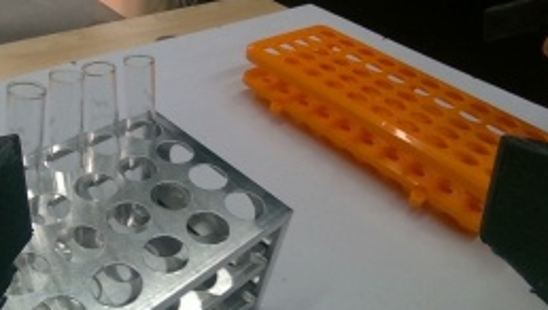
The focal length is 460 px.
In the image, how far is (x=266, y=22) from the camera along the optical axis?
601 mm

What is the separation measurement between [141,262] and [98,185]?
0.151 feet

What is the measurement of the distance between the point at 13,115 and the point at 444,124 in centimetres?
31.1

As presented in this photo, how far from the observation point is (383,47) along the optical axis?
599 mm

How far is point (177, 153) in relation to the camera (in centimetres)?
24.2

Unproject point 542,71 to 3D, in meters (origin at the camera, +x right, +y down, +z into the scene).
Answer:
(0.573, -0.183, 1.082)

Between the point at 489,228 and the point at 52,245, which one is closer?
the point at 489,228

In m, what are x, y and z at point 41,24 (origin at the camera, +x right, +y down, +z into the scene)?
(-1.023, -0.578, 1.893)

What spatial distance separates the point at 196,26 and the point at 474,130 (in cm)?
36.4

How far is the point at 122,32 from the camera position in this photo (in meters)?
0.53

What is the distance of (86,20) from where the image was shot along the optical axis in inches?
78.95

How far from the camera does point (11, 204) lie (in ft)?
0.25

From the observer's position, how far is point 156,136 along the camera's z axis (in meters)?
0.23

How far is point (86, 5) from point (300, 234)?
2209 mm

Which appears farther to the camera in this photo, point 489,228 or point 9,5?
point 9,5

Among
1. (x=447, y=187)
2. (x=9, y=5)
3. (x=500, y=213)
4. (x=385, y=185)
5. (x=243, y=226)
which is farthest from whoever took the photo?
(x=9, y=5)

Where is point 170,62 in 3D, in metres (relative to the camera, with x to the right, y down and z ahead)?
(-0.105, -0.094, 0.458)

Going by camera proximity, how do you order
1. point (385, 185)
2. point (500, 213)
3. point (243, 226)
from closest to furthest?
point (500, 213) → point (243, 226) → point (385, 185)

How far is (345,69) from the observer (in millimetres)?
416

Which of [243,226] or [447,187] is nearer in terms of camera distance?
[243,226]

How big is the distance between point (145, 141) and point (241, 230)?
71mm

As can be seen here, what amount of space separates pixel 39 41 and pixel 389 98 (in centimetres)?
36.7

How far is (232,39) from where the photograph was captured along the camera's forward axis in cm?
53.4
